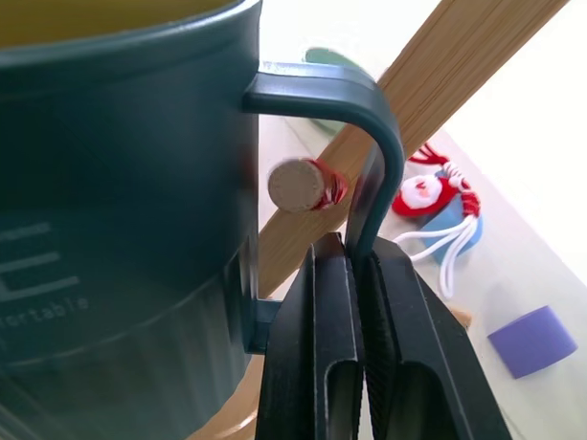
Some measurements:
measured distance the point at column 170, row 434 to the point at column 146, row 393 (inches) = 1
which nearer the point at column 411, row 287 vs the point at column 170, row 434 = point at column 411, row 287
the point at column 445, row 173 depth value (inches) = 17
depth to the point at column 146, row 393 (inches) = 3
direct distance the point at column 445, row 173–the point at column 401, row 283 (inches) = 16
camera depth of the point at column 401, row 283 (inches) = 3
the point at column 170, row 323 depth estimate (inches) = 3
